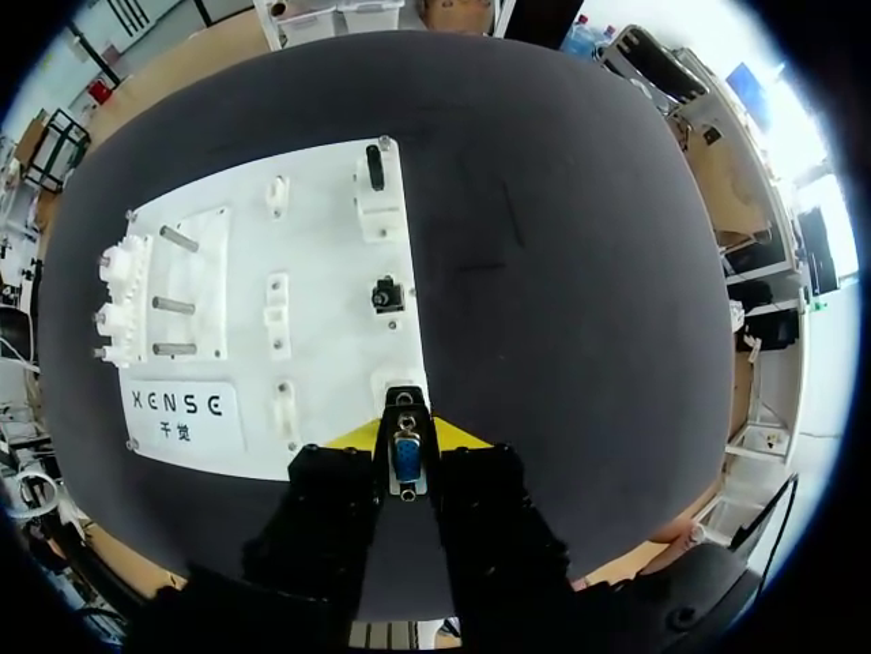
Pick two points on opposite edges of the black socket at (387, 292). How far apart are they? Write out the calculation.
Physical span ≈ 2.2 cm
Edges: (387, 275), (387, 312)
Apparent span = 312 - 275 = 37 px
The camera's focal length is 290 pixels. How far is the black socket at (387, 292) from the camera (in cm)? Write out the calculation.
Distance = focal length × physical span / apparent span = 290 × 2.2 / 37 = 17.2 cm
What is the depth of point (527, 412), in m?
0.194
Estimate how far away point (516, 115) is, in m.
0.221
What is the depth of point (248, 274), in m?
0.180
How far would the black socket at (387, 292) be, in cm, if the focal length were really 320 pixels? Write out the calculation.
Distance = focal length × physical span / apparent span = 320 × 2.2 / 37 = 19.0 cm
